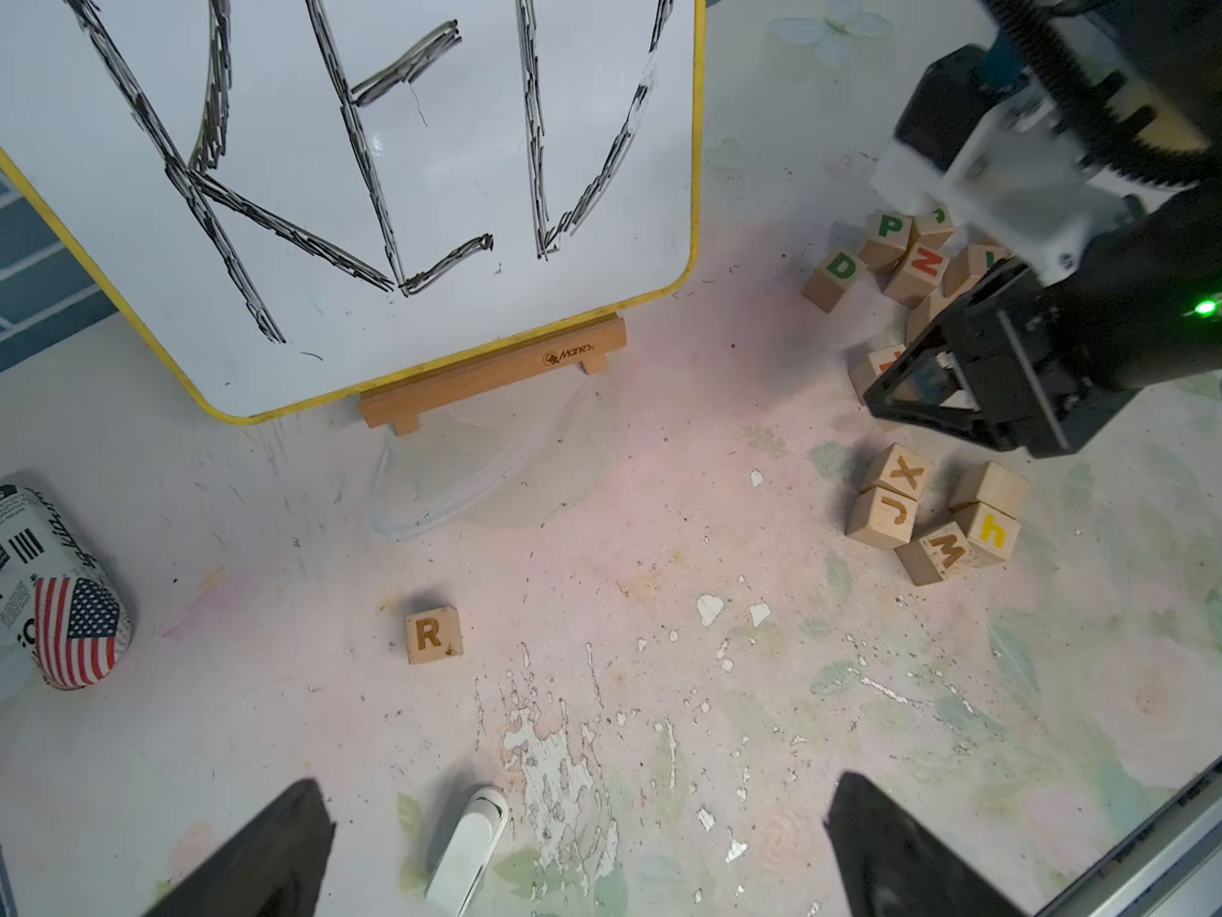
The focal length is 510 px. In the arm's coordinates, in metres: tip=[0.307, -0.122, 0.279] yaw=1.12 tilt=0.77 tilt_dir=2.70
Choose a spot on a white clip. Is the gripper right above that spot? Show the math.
White clip: pixel (468, 850)
Spot straight below the gripper: (581, 692)
Offset right in the picture ≈ -0.065 m
Offset up in the picture ≈ -0.077 m
Picture right, in the arm's axes = (cos(yaw), sin(yaw)) = (cos(1.12), sin(1.12)) = (0.436, 0.900)
Picture up, in the arm's axes = (-sin(yaw), cos(yaw)) = (-0.900, 0.436)
Move = offset right × picture right + offset up × picture up = -0.065 × (0.436, 0.900) + (-0.077) × (-0.900, 0.436) = (0.041, -0.092) m
New position = tip + move = (0.307, -0.122) + (0.041, -0.092) = (0.348, -0.214) m
Length of the move = √(0.041² + (-0.092)²) = 0.101 m
Lined up (within 0.02 m)? 0.101 ≥ 0.02, so no
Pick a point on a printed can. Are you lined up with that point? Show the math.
Printed can: pixel (43, 588)
Spot straight below the gripper: (581, 692)
Offset right in the picture ≈ -0.361 m
Offset up in the picture ≈ 0.065 m
Picture right, in the arm's axes = (cos(yaw), sin(yaw)) = (cos(1.12), sin(1.12)) = (0.436, 0.900)
Picture up, in the arm's axes = (-sin(yaw), cos(yaw)) = (-0.900, 0.436)
Move = offset right × picture right + offset up × picture up = -0.361 × (0.436, 0.900) + 0.065 × (-0.900, 0.436) = (-0.216, -0.297) m
New position = tip + move = (0.307, -0.122) + (-0.216, -0.297) = (0.091, -0.419) m
Length of the move = √((-0.216)² + (-0.297)²) = 0.367 m
Lined up (within 0.02 m)? 0.367 ≥ 0.02, so no
